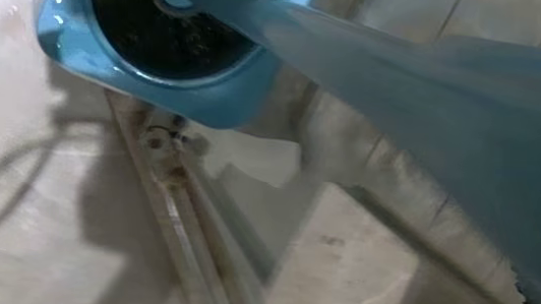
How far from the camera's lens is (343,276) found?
0.204 metres

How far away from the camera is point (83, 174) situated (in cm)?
44.5

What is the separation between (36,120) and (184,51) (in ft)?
0.651

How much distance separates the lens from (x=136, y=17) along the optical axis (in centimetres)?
25.6

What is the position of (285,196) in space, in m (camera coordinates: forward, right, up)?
(0.264, 0.005, -0.018)

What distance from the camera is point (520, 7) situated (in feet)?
1.621

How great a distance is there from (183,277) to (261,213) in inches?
8.09

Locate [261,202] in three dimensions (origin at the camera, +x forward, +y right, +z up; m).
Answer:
(0.278, -0.005, -0.021)

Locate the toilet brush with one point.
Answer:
[432, 96]

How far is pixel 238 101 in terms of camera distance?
0.277 meters

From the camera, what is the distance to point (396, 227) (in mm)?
202

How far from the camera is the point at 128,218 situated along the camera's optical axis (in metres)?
0.466

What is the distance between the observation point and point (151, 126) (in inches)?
15.45
